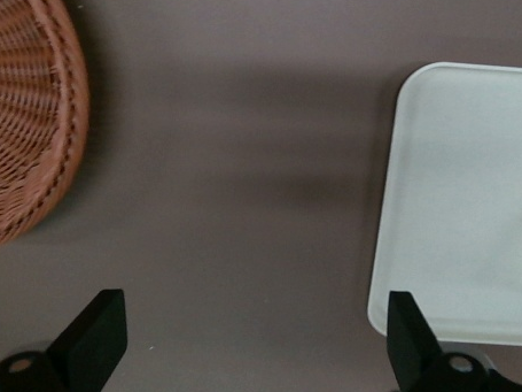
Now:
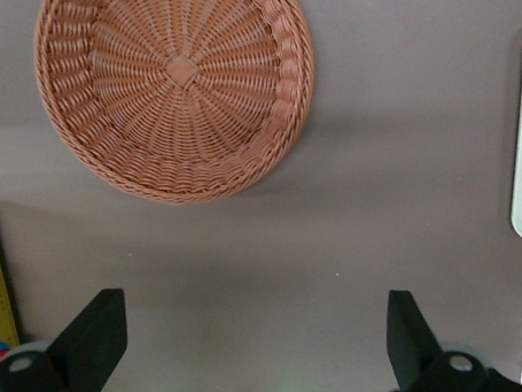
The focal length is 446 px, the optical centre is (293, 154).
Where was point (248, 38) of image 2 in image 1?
[14, 40]
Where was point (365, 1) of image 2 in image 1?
[184, 7]
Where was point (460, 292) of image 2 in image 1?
[303, 382]
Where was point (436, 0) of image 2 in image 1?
[282, 18]
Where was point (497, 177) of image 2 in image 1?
[354, 255]
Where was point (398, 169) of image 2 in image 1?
[227, 232]
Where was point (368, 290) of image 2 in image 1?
[190, 370]
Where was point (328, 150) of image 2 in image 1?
[135, 198]
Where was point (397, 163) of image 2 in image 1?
[226, 225]
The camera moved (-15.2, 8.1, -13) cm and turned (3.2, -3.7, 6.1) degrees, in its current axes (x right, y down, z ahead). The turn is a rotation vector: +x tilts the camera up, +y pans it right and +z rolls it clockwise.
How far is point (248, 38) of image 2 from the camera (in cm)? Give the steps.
In image 1: (14, 40)
Lens distortion: small
Corrected for the turn = (14, 40) rotated by (-3.2, 3.7, -6.1) degrees = (47, 97)
Parallax in x = 47 - 248 = -201 px
Pixels from centre = 47 - 293 = -246 px
Depth = (focal length × move right - pixels from centre × move ahead) / parallax = (446 × (-15.2) - (-246) × (-13)) / (-201) = (-6779.2 - 3198) / (-201) = -9977.2 / (-201) = 49.6 cm
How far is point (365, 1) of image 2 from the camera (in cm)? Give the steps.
In image 1: (184, 7)
Lens distortion: small
Corrected for the turn = (184, 7) rotated by (-3.2, 3.7, -6.1) degrees = (202, 46)
Parallax in x = 202 - 365 = -163 px
Pixels from centre = 202 - 293 = -91 px
Depth = (focal length × move right - pixels from centre × move ahead) / parallax = (446 × (-15.2) - (-91) × (-13)) / (-163) = (-6779.2 - 1183) / (-163) = -7962.2 / (-163) = 48.8 cm
